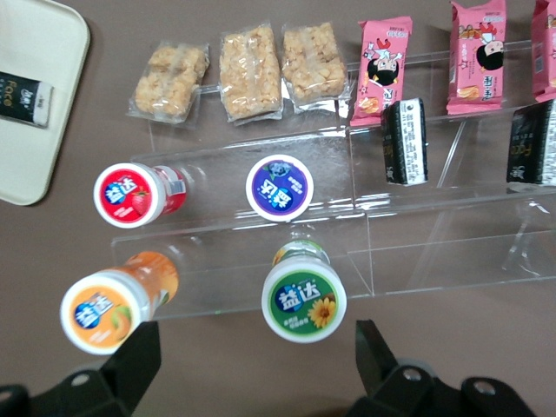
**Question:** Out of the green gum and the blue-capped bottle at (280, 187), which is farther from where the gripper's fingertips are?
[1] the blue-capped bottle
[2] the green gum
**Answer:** 1

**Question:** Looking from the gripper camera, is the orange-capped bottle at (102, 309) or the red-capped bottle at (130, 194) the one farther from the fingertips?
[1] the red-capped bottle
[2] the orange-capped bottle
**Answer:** 1

